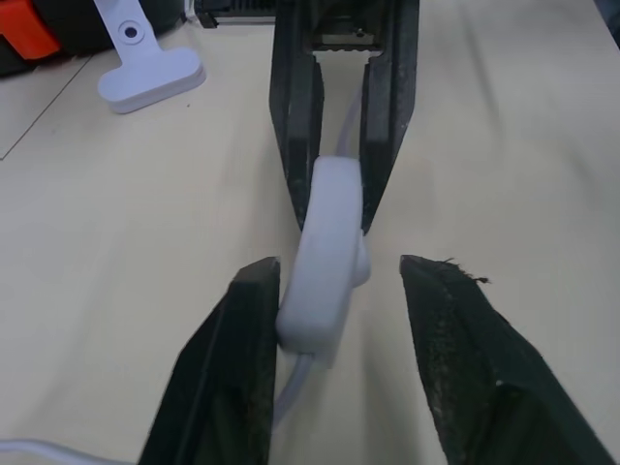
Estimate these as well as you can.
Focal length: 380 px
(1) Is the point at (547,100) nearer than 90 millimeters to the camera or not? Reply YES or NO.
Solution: NO
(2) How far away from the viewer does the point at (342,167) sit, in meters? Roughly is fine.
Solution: 0.11 meters
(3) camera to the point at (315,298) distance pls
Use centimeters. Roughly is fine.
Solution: 8 centimeters
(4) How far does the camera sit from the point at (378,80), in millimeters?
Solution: 108 millimeters
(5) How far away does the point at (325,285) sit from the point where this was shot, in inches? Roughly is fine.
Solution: 3 inches
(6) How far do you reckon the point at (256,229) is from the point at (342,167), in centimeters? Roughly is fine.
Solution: 10 centimeters
